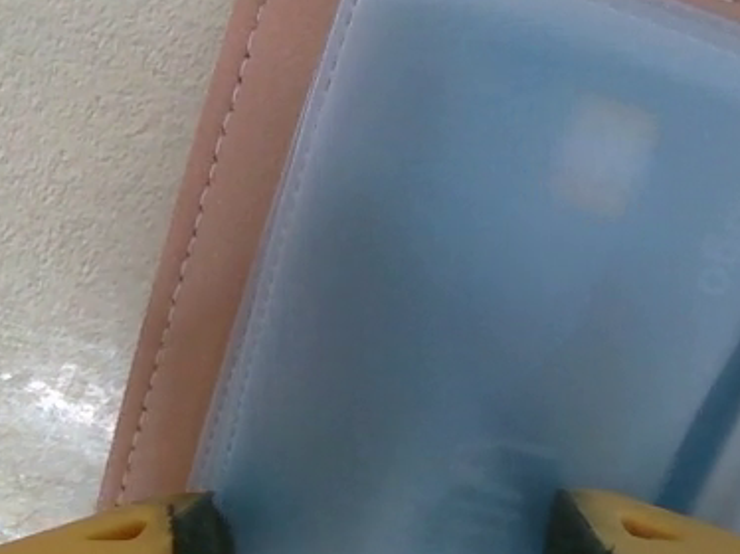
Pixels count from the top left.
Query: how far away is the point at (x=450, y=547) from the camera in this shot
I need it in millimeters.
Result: 94 mm
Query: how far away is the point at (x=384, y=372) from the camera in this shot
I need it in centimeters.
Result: 9.0 cm
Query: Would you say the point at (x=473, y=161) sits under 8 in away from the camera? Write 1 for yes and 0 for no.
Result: 1
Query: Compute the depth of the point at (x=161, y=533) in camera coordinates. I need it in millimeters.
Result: 80 mm
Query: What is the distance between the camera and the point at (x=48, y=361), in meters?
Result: 0.102 m
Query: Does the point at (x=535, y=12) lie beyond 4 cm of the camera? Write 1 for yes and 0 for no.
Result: 1
